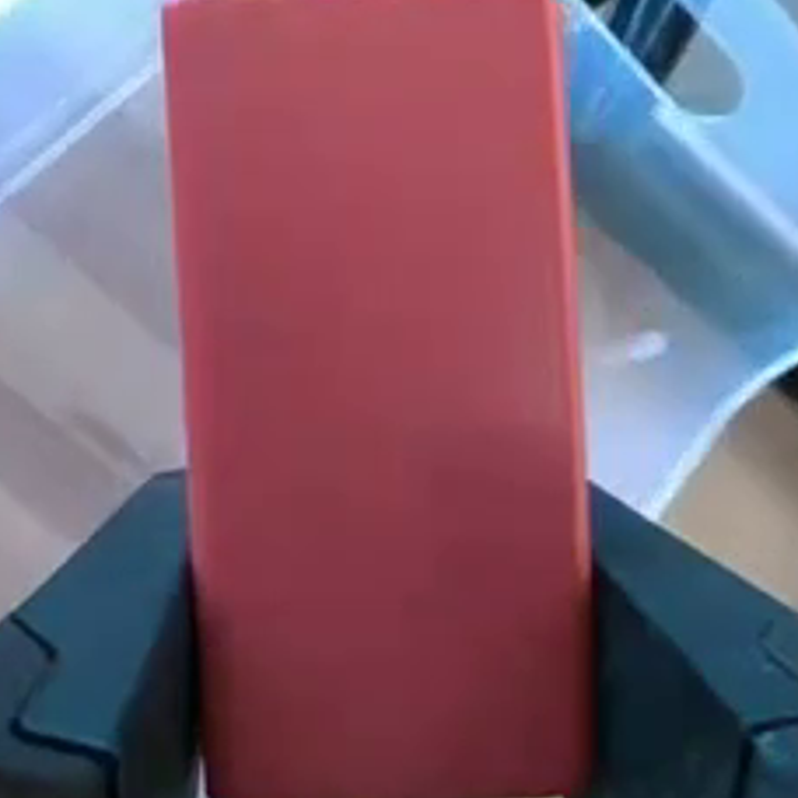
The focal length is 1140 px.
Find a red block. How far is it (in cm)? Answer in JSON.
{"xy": [383, 379], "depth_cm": 8.4}
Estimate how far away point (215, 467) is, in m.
0.084
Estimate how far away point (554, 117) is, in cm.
8.3
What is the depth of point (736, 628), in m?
0.074
